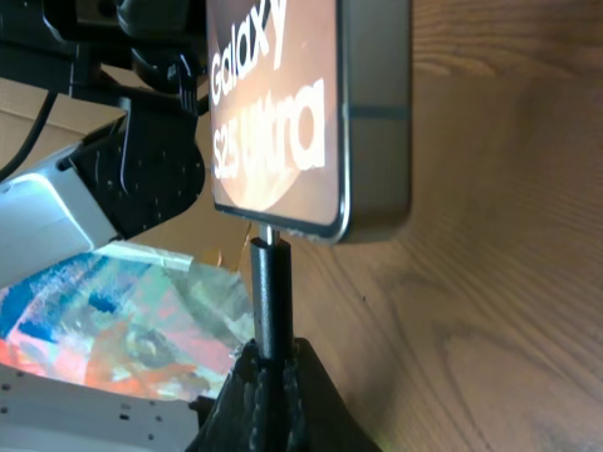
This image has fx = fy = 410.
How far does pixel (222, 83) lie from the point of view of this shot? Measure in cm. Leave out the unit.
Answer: 9.0
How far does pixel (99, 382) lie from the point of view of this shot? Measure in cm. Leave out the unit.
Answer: 100.4
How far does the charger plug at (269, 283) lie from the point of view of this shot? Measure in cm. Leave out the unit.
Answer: 8.4
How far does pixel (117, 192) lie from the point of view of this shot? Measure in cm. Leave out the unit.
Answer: 21.4
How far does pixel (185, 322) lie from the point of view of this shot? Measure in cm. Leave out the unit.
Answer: 100.3
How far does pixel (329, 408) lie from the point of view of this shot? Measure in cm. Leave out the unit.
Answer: 6.5
